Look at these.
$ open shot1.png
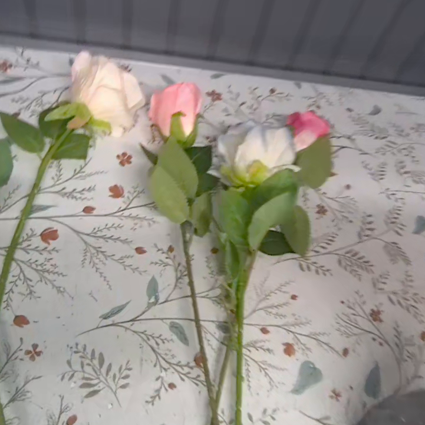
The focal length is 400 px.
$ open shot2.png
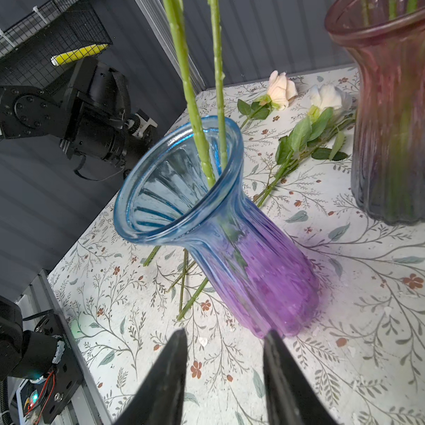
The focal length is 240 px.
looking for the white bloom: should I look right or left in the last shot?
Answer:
right
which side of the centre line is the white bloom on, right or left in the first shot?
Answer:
left
